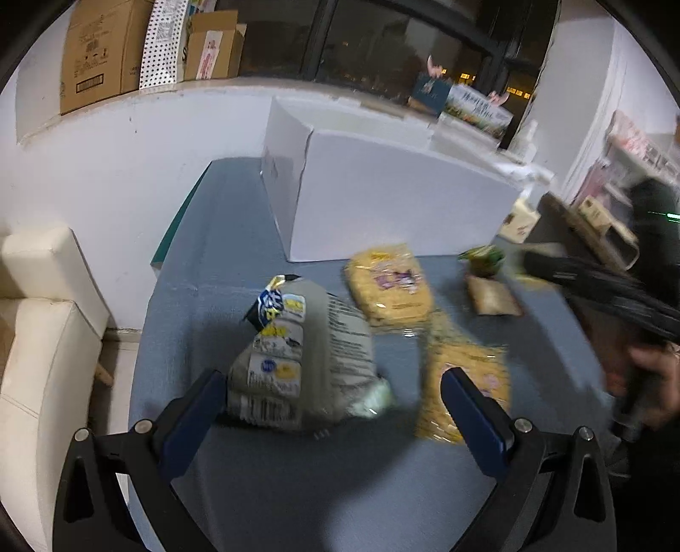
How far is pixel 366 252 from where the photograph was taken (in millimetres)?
238

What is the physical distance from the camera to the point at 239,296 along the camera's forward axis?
0.194 m

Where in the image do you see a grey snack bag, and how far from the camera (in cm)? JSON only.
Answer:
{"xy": [304, 357], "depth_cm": 12.5}

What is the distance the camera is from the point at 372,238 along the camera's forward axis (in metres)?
0.242

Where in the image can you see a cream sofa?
(38, 340)

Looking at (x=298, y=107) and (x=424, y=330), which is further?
(x=298, y=107)

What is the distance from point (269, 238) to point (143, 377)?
0.172m

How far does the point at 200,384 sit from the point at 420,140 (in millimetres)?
468

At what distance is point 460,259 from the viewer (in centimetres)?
31.2

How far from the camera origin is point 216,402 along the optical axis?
9.4cm

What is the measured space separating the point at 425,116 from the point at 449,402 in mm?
774

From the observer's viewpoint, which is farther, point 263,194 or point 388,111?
point 388,111

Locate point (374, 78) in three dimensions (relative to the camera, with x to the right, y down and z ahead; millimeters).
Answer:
(145, -799, 718)

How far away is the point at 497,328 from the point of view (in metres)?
0.241

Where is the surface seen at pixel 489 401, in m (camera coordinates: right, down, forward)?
(0.056, 0.039, 0.077)

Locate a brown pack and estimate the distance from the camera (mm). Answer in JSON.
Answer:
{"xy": [493, 297], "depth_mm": 249}

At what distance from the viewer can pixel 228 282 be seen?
201mm

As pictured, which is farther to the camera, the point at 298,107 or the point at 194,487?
the point at 298,107

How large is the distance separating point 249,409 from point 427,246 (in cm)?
24.7

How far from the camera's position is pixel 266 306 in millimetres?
134
